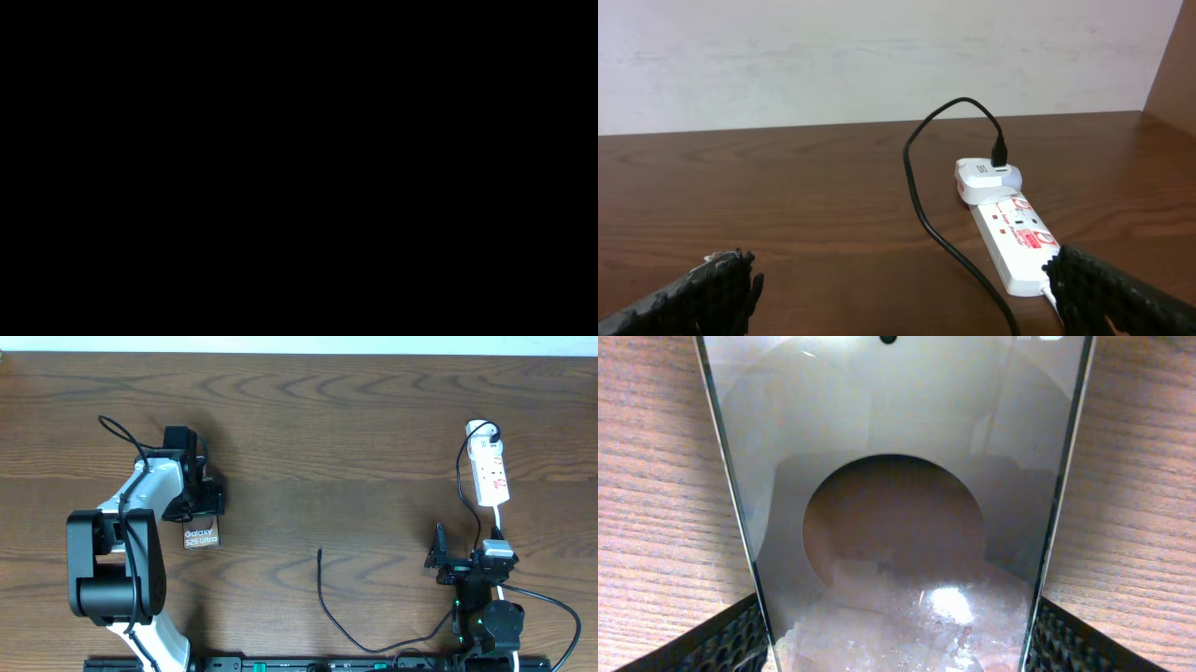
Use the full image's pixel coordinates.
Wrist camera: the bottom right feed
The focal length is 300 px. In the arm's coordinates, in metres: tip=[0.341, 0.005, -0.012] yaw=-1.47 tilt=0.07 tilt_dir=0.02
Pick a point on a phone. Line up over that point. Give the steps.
Phone: at (897, 447)
Where the gripper would land: (896, 611)
Offset right in the image ~ -0.001 m
Offset up in the image ~ 0.052 m
Image right, in the arm's axes = (cos(yaw), sin(yaw)) = (cos(-1.47), sin(-1.47)) = (0.101, -0.995)
Image up, in the arm's axes = (-sin(yaw), cos(yaw)) = (0.995, 0.101)
Move = offset right * image right + offset up * image up = -0.001 * (0.101, -0.995) + 0.052 * (0.995, 0.101) = (0.052, 0.006) m
Target = tip + move = (0.341, 0.005) + (0.052, 0.006) = (0.393, 0.011) m
Length of the move = sqrt(0.052**2 + 0.006**2) = 0.052 m
Lined up before the move (within 0.02 m)? 0.052 >= 0.02, so no
